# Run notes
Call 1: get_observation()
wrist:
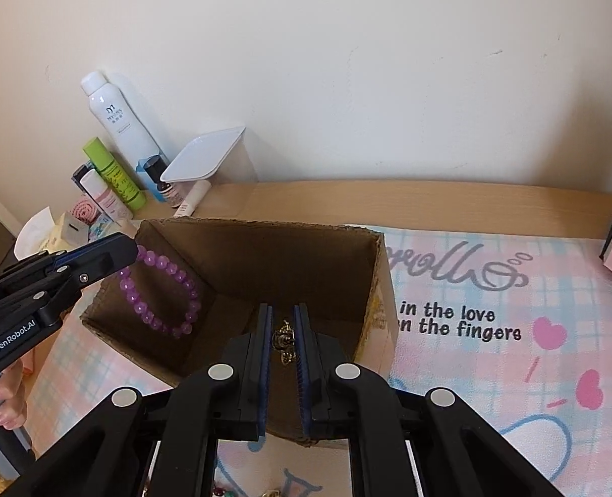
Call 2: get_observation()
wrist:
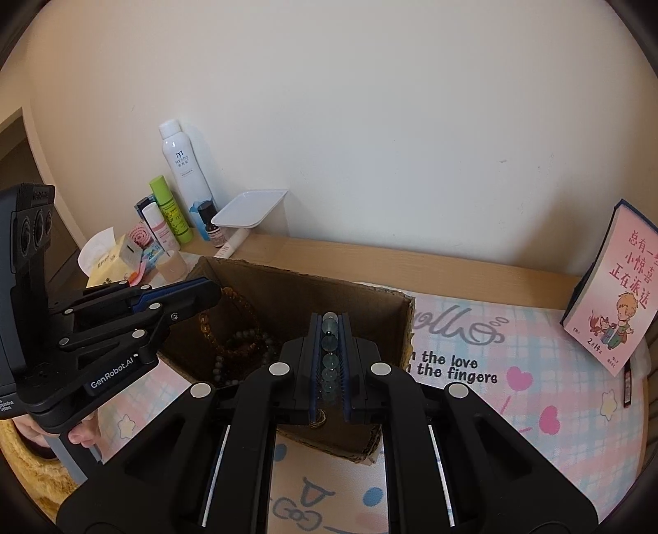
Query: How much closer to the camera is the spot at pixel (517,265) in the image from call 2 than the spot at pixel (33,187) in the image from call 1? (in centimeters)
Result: 44.6 cm
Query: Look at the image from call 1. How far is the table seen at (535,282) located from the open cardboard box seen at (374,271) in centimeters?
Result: 17.1 cm
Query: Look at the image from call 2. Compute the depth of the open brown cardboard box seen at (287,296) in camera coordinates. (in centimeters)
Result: 18.1 cm
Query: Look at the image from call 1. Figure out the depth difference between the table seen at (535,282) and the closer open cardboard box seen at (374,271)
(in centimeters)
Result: 7.4 cm
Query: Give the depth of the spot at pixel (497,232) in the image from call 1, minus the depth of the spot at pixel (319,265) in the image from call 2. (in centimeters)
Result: -9.6 cm
